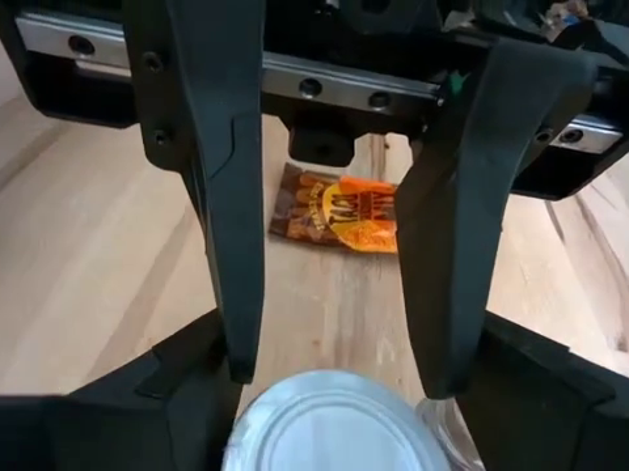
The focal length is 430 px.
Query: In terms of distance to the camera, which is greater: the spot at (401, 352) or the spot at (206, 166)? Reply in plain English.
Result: Looks like the spot at (401, 352).
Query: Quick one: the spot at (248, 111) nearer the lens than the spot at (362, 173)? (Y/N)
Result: Y
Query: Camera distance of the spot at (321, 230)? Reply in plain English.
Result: It's roughly 28.3 cm from the lens.
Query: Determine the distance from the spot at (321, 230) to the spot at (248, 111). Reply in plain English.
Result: My estimate is 19.7 cm.
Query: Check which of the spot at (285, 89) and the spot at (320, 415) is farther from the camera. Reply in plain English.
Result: Probably the spot at (285, 89).
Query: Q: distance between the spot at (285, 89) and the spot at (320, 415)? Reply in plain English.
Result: 8.7 cm
